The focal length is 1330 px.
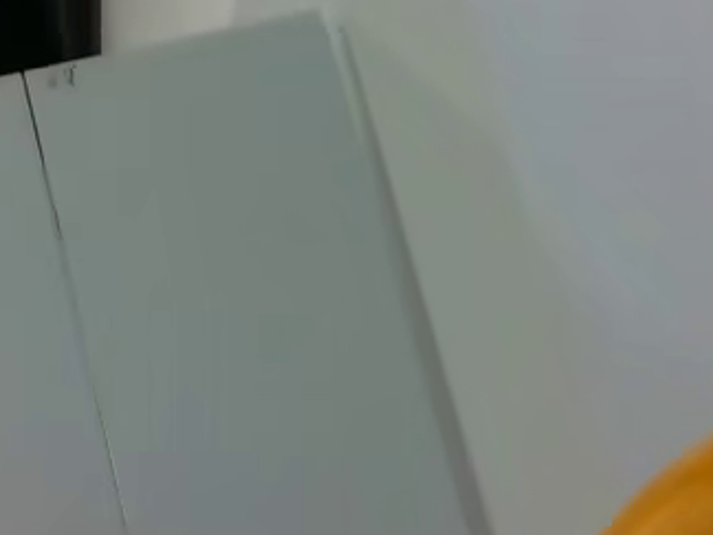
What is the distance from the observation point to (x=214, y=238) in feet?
4.742

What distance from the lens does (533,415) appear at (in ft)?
3.838

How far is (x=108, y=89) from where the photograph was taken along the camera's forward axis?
1.481 metres

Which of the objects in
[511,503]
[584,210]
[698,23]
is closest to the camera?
[698,23]

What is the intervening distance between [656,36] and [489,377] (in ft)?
1.648

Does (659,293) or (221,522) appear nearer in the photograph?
(659,293)

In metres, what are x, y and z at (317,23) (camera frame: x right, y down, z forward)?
(-0.044, -0.275, 1.501)

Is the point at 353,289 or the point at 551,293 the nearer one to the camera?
the point at 551,293

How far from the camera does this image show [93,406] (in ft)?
4.586

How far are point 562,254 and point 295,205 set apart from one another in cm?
47.8

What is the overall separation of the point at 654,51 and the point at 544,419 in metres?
0.406

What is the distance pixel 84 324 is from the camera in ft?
4.653

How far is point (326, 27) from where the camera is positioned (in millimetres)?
1499

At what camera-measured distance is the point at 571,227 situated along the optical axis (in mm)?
1013

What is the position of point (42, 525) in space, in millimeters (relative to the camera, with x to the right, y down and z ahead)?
(-327, 269, 1370)

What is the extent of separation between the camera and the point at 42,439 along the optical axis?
1.388 meters

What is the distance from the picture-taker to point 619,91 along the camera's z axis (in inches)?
35.24

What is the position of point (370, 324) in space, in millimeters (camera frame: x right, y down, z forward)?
(15, 61, 1428)

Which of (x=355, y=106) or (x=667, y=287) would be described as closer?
(x=667, y=287)

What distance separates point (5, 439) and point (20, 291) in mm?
160

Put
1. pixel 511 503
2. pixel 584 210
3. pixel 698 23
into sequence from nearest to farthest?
pixel 698 23, pixel 584 210, pixel 511 503

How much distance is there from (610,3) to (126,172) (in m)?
0.714

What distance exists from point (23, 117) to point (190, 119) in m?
0.186
